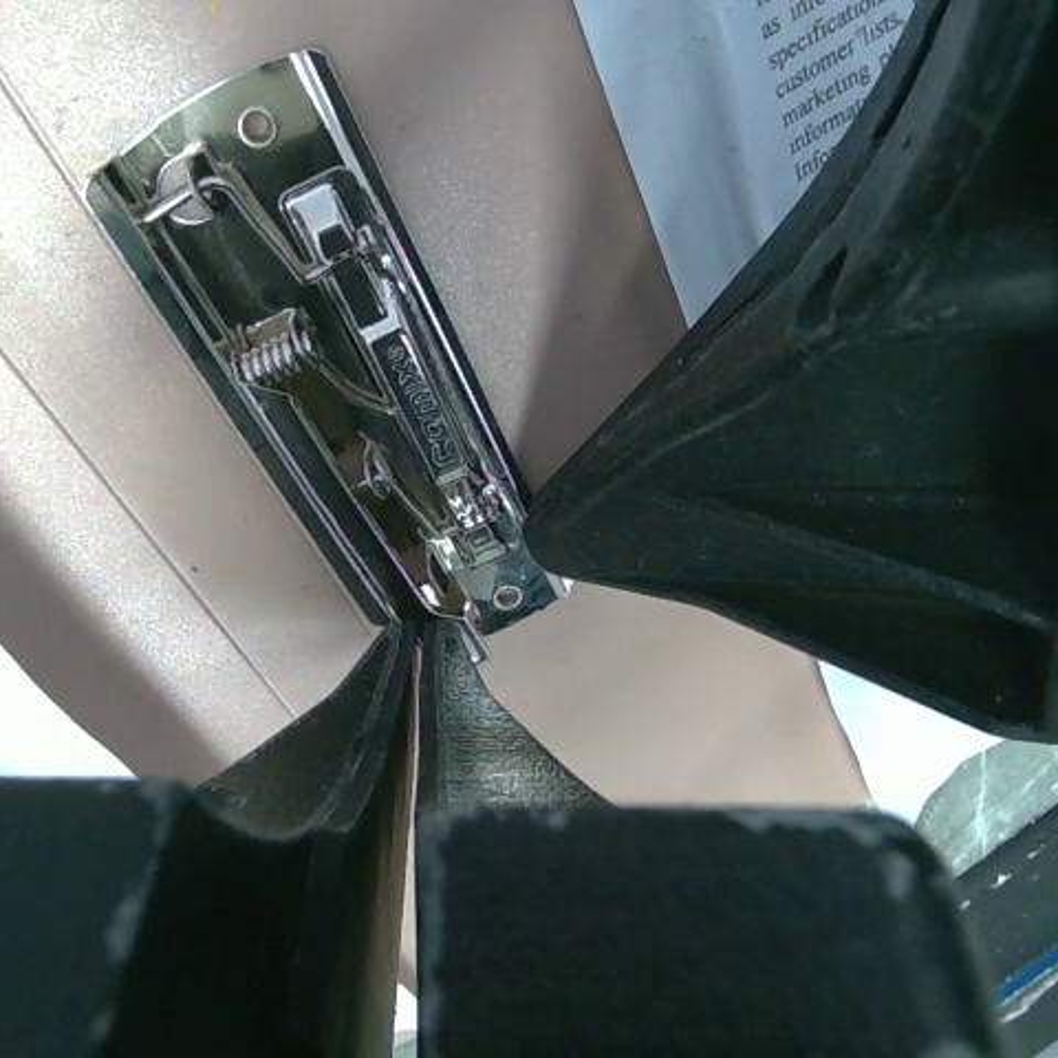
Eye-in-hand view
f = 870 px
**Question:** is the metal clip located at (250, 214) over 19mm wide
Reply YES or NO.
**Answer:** YES

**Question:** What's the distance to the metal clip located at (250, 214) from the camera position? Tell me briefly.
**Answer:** In camera coordinates, the metal clip located at (250, 214) has a depth of 11.6cm.

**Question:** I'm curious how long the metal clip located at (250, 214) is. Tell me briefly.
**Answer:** Tip to tip, the metal clip located at (250, 214) measures about 9.8cm.

